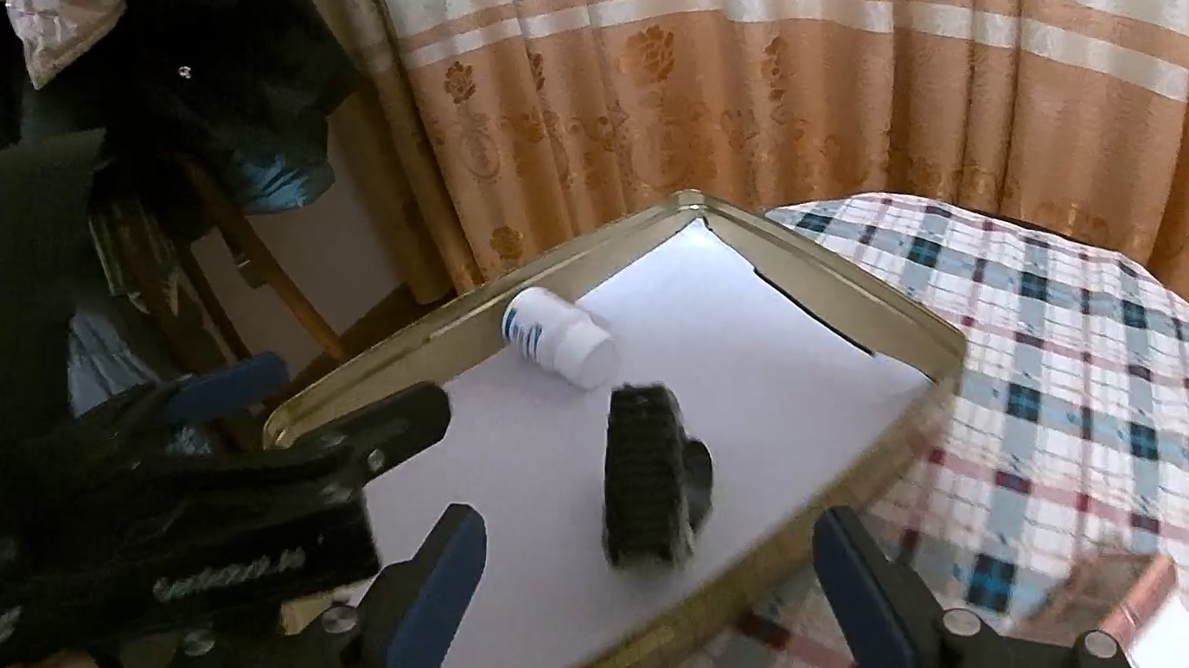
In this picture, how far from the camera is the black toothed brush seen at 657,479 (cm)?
About 17.7 cm from the camera.
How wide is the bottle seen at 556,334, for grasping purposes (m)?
About 0.035 m, judging by the image.
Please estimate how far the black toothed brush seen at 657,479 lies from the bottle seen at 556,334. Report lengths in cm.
Looks like 11.3 cm.
